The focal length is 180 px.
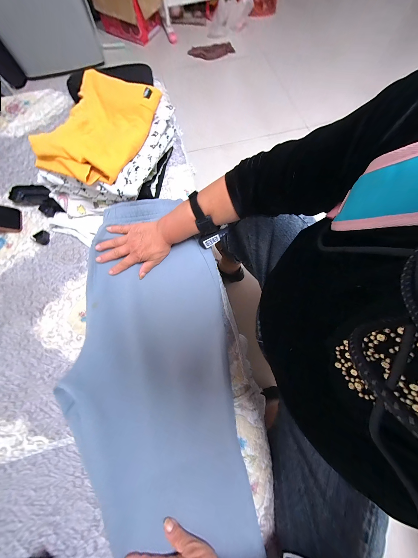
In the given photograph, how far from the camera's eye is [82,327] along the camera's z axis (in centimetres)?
41.3

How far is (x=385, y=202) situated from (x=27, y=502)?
677 mm

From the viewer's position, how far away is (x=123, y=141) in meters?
0.408

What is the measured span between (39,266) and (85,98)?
0.414 metres

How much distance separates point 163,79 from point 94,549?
2.198 metres

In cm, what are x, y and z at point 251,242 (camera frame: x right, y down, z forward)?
(10.9, -9.2, 46.3)

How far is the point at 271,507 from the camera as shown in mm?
331

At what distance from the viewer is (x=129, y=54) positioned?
46.68 inches

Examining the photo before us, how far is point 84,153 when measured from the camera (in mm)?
372

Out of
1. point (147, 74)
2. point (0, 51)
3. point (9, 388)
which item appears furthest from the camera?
point (0, 51)

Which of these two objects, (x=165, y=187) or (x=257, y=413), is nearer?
(x=257, y=413)

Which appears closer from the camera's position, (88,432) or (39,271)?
(88,432)

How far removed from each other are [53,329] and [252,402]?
1.561ft

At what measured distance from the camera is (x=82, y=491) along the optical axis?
32.6cm

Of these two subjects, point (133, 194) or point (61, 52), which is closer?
point (133, 194)

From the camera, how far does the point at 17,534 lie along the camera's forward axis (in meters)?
0.310

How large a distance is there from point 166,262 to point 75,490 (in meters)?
0.458

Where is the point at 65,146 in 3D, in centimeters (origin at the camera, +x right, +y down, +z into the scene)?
(-28.8, -26.7, 36.3)

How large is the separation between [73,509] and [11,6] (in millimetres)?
1984

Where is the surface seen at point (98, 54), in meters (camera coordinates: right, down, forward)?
(-0.684, -1.390, 1.115)

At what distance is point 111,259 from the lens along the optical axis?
1.359 feet

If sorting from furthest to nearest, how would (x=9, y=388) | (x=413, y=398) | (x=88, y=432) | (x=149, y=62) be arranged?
(x=149, y=62) → (x=9, y=388) → (x=88, y=432) → (x=413, y=398)

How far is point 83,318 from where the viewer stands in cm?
41.7
